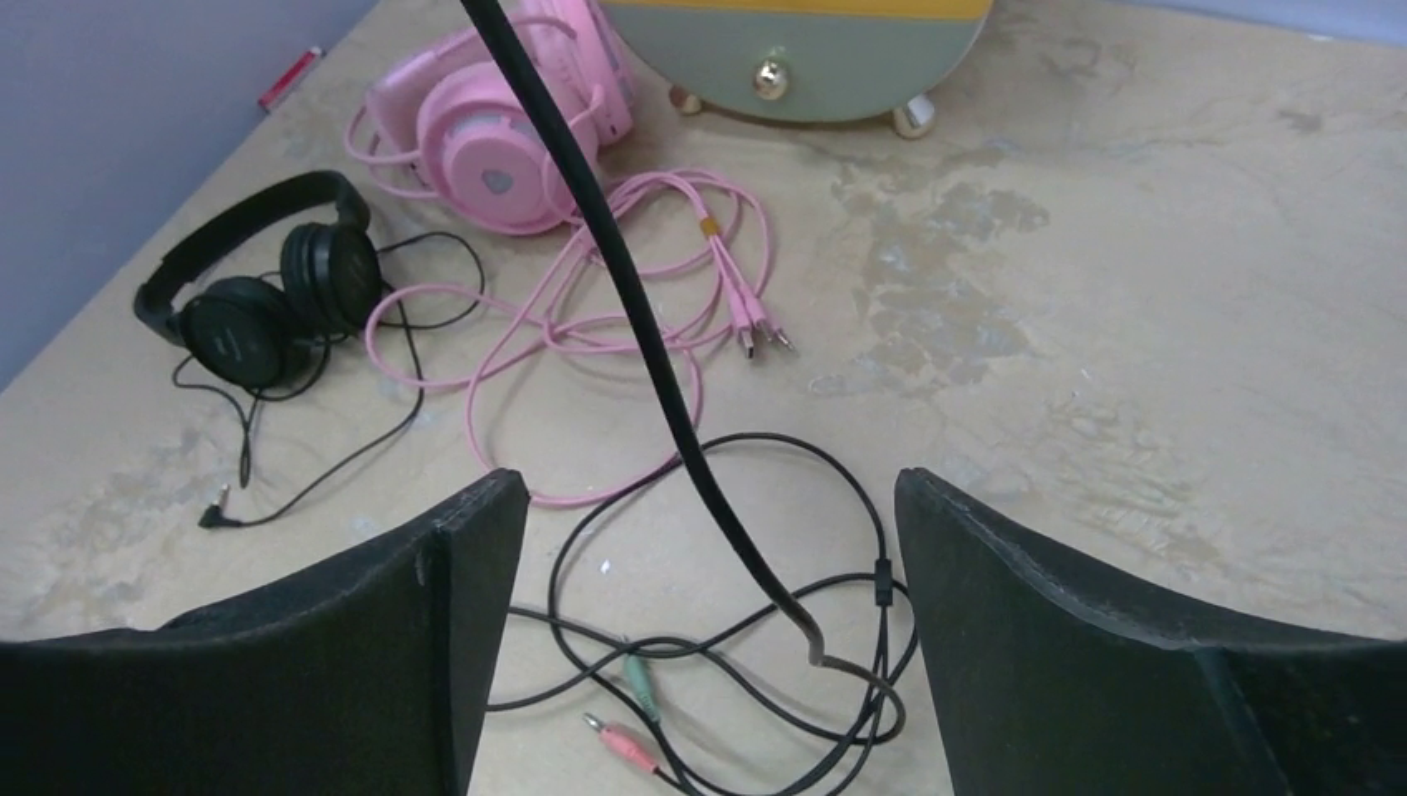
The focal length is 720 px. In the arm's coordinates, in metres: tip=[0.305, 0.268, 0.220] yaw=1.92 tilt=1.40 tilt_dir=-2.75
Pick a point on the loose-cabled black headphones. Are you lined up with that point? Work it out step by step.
Loose-cabled black headphones: at (251, 327)
Spot straight below the gripper: (810, 653)
Error right in the picture ~ -0.312 m
Error up in the picture ~ 0.184 m
Picture right, in the arm's axes = (cos(yaw), sin(yaw)) = (cos(1.92), sin(1.92)) = (-0.342, 0.940)
Picture up, in the arm's axes = (-sin(yaw), cos(yaw)) = (-0.940, -0.342)
Move = error right * picture right + error up * picture up = -0.312 * (-0.342, 0.940) + 0.184 * (-0.940, -0.342) = (-0.066, -0.356) m
Target = tip + move = (0.305, 0.268) + (-0.066, -0.356) = (0.239, -0.088) m
Length of the move = sqrt((-0.066)**2 + (-0.356)**2) = 0.362 m
Lined up (within 0.02 m)? 0.362 >= 0.02, so no
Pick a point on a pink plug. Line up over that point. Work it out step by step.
Pink plug: at (623, 745)
Spot straight below the gripper: (810, 653)
Error right in the picture ~ -0.087 m
Error up in the picture ~ -0.037 m
Picture right, in the arm's axes = (cos(yaw), sin(yaw)) = (cos(1.92), sin(1.92)) = (-0.342, 0.940)
Picture up, in the arm's axes = (-sin(yaw), cos(yaw)) = (-0.940, -0.342)
Move = error right * picture right + error up * picture up = -0.087 * (-0.342, 0.940) + (-0.037) * (-0.940, -0.342) = (0.065, -0.069) m
Target = tip + move = (0.305, 0.268) + (0.065, -0.069) = (0.370, 0.199) m
Length of the move = sqrt(0.065**2 + (-0.069)**2) = 0.095 m
Lined up before the move (within 0.02 m)? 0.095 >= 0.02, so no
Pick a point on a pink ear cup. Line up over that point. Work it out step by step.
Pink ear cup: at (490, 173)
Spot straight below the gripper: (810, 653)
Error right in the picture ~ -0.163 m
Error up in the picture ~ 0.262 m
Picture right, in the arm's axes = (cos(yaw), sin(yaw)) = (cos(1.92), sin(1.92)) = (-0.342, 0.940)
Picture up, in the arm's axes = (-sin(yaw), cos(yaw)) = (-0.940, -0.342)
Move = error right * picture right + error up * picture up = -0.163 * (-0.342, 0.940) + 0.262 * (-0.940, -0.342) = (-0.191, -0.243) m
Target = tip + move = (0.305, 0.268) + (-0.191, -0.243) = (0.114, 0.025) m
Length of the move = sqrt((-0.191)**2 + (-0.243)**2) = 0.309 m
Lined up before the move (within 0.02 m)? 0.309 >= 0.02, so no
